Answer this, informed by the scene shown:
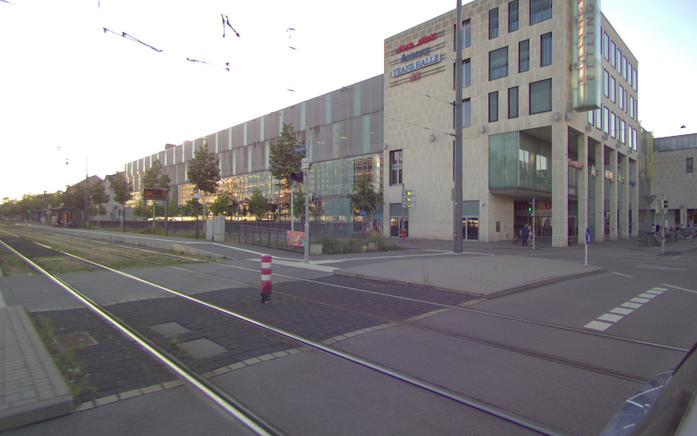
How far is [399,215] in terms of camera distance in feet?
128

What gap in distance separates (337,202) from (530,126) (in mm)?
22922

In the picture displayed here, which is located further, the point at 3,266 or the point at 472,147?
the point at 472,147

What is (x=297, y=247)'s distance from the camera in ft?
56.4

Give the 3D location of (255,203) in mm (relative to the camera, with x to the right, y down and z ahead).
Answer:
(-12967, -2036, 51535)

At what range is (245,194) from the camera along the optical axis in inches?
2378

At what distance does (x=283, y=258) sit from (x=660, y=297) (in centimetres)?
1033

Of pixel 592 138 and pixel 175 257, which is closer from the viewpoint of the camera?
pixel 175 257

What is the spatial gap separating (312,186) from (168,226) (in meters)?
20.0

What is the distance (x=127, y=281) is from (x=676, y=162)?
8557cm

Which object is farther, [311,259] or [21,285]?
[311,259]

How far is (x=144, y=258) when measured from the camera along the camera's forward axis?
1343 centimetres

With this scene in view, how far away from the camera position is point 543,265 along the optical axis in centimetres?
1170

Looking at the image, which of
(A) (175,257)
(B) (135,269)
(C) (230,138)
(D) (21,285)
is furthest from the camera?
(C) (230,138)

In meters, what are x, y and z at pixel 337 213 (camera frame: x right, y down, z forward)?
(-1.42, -0.56, 45.66)

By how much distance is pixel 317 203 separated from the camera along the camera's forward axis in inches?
1767

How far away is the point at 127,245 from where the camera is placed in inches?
774

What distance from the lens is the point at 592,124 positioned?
31.8 metres

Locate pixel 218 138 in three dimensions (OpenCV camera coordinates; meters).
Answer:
(-23.76, -13.97, 66.92)

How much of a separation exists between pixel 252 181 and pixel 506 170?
130ft

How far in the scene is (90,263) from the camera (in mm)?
11986

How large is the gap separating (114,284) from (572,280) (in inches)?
418

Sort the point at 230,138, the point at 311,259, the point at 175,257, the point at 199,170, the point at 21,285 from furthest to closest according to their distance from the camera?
the point at 230,138 > the point at 199,170 > the point at 175,257 > the point at 311,259 > the point at 21,285
